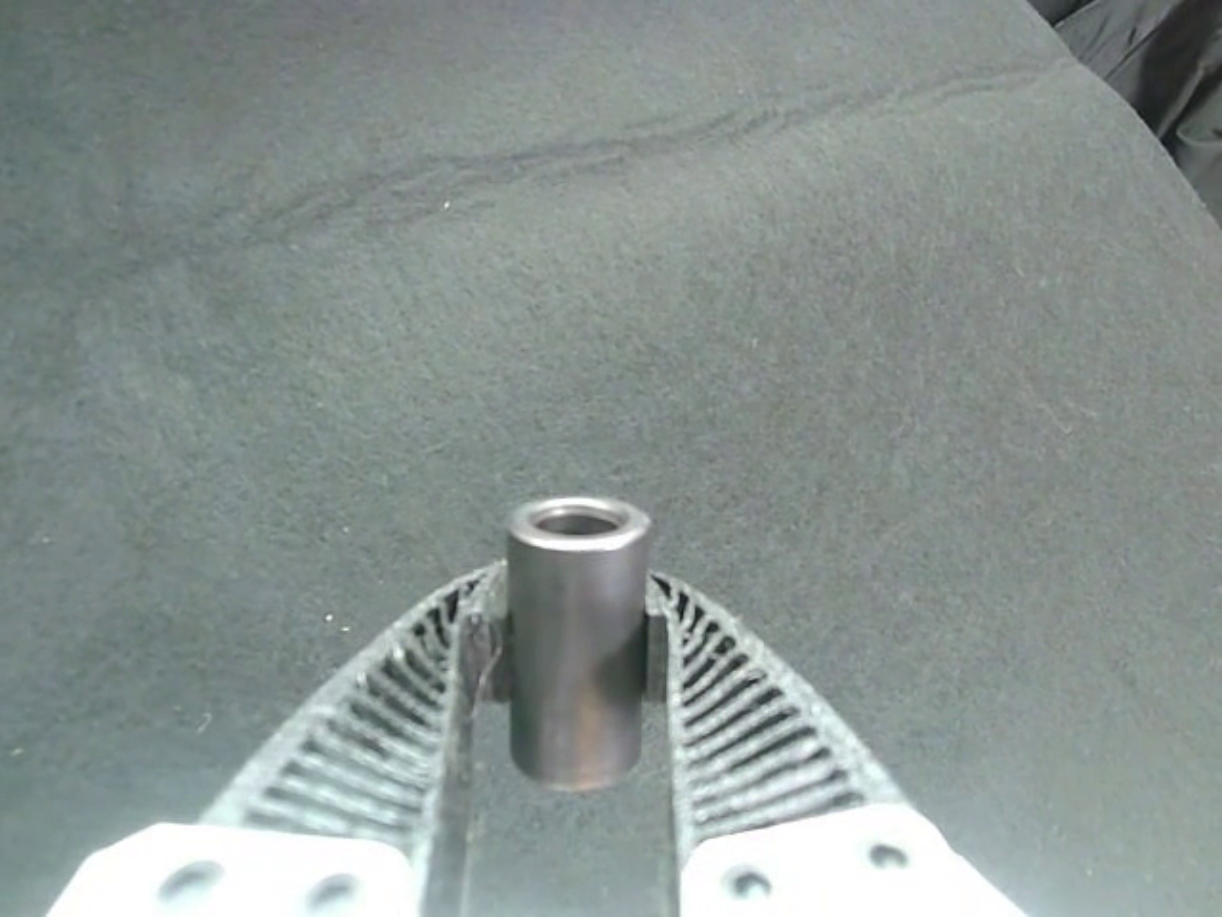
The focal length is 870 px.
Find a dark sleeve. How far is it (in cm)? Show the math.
Pixel: (575, 640)
Opposite edges: (562, 790), (566, 497)
Span in pixels = sqrt((566 - 562)**2 + (790 - 497)**2) = 293 px
True span ~ 4.1 cm
Depth = focal length * true span / span in pixels = 870 * 4.1 / 293 = 12.2 cm
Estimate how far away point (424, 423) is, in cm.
20.5
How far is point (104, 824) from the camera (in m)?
0.15
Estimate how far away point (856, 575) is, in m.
0.22
